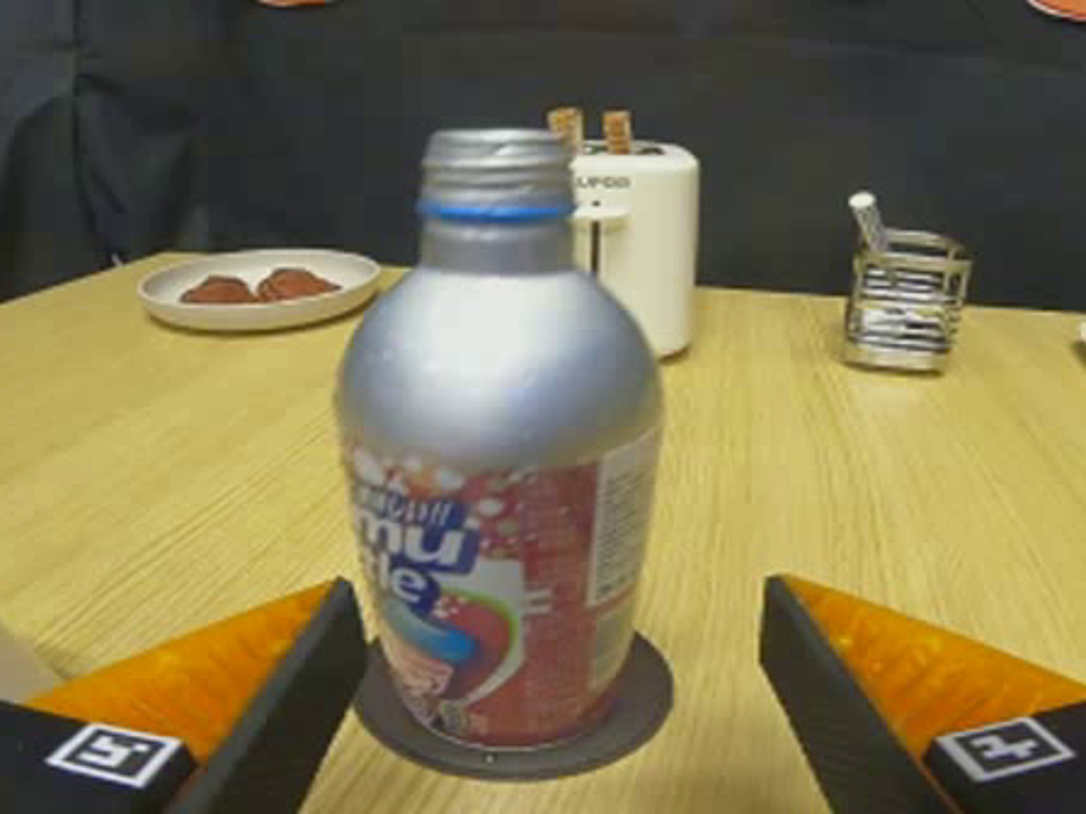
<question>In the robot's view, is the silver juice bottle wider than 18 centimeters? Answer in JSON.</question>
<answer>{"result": false}</answer>
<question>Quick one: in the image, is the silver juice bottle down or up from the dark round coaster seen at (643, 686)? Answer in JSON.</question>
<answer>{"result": "up"}</answer>
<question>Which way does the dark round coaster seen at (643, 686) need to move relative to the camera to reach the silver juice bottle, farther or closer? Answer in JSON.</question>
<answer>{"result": "closer"}</answer>
